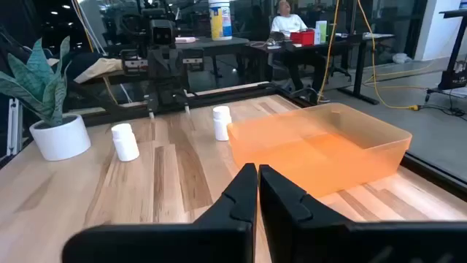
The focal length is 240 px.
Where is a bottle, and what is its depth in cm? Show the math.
Pixel: (125, 145)
Edge pixels: (120, 124), (129, 160)
Size in pixels = √((129 - 120)² + (160 - 124)²) = 37 px
True size ≈ 7.5 cm
Distance from the camera = focal length × true size / size in pixels = 240 × 7.5 / 37 = 48.6 cm
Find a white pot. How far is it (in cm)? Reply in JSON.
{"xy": [62, 141], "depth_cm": 50.0}
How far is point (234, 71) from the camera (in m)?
3.479
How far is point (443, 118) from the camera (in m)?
2.527
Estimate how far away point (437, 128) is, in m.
2.326
